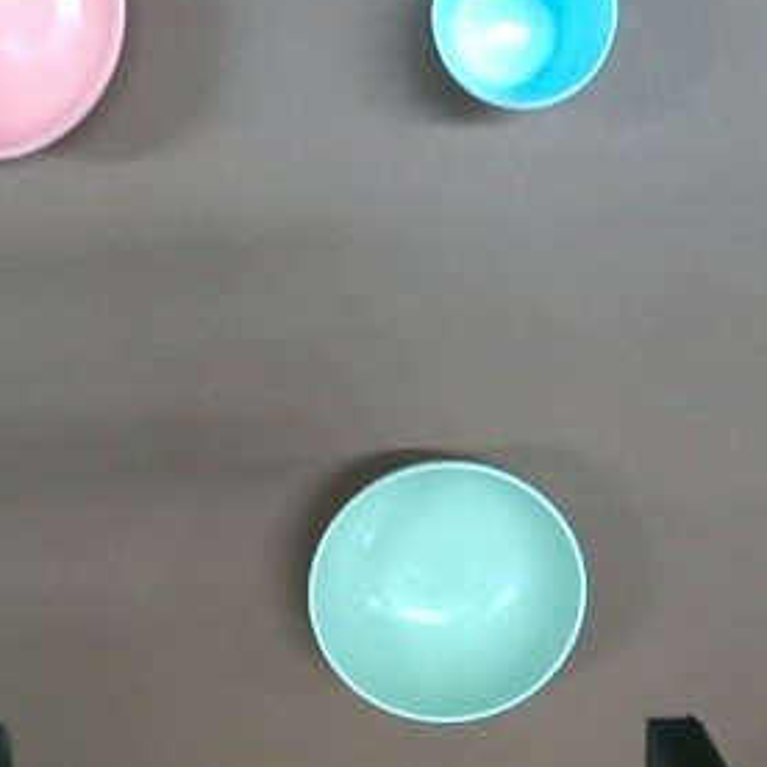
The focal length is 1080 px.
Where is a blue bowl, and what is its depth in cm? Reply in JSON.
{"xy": [523, 18], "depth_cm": 50.6}
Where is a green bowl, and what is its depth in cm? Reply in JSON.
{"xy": [448, 587], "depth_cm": 56.6}
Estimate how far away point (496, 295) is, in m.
0.544
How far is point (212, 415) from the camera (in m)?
0.552
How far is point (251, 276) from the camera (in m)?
0.539
